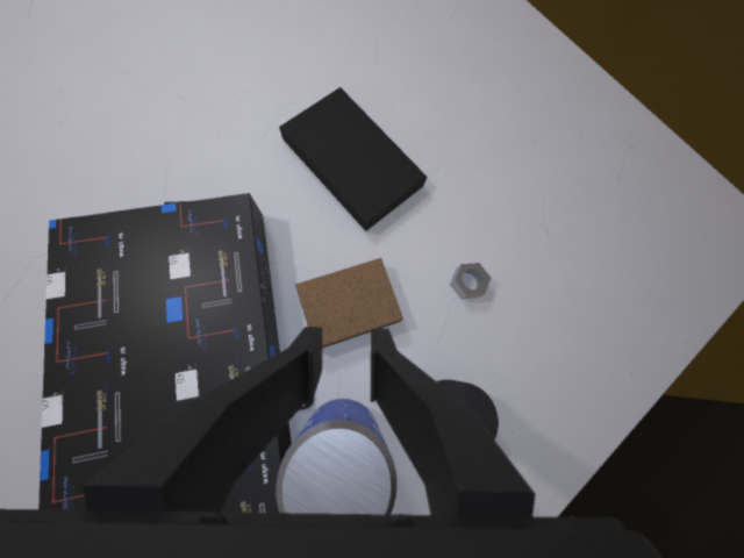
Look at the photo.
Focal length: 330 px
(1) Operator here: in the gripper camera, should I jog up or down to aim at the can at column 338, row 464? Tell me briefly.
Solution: It's down.
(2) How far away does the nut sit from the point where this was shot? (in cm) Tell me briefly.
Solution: The camera is 33.2 centimetres from the nut.
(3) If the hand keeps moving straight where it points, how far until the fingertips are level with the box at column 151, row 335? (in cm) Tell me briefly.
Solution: The box at column 151, row 335: 8.5 centimetres.
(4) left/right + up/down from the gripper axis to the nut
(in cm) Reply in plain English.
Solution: 12.0 centimetres to the right and 1.2 centimetres up to line up with the nut.
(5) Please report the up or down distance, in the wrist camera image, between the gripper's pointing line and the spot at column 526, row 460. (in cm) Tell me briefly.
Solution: 15.0 centimetres down relative to the gripper axis.
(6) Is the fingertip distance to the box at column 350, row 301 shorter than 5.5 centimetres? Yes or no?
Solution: no
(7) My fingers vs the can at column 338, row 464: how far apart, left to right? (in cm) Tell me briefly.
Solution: Just about 0.5 centimetres to the left.
